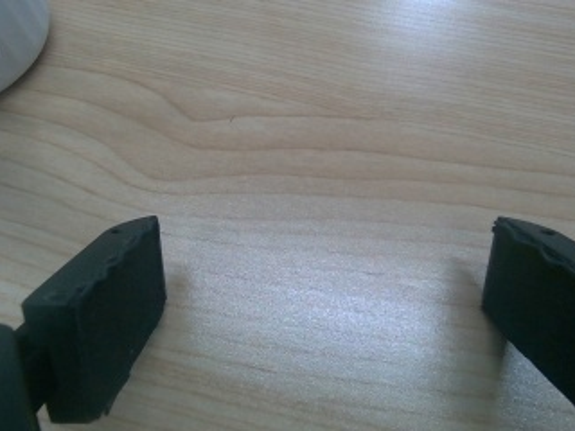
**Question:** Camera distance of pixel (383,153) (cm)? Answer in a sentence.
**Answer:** Pixel (383,153) has a depth from the camera of 12.5 cm.

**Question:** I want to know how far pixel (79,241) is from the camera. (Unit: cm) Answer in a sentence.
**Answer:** Pixel (79,241) lies at roughly 11.1 cm from the camera.

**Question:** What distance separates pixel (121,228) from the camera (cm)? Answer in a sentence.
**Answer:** Relative to the camera, pixel (121,228) sits at a depth of 8.5 cm.

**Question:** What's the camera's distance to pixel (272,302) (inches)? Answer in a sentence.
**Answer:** The distance from the camera to pixel (272,302) is 4.1 in.

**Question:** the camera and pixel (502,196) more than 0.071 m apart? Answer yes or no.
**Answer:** Yes

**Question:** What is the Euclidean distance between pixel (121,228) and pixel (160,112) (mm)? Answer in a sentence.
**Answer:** The straight-line distance between pixel (121,228) and pixel (160,112) is 62 mm.

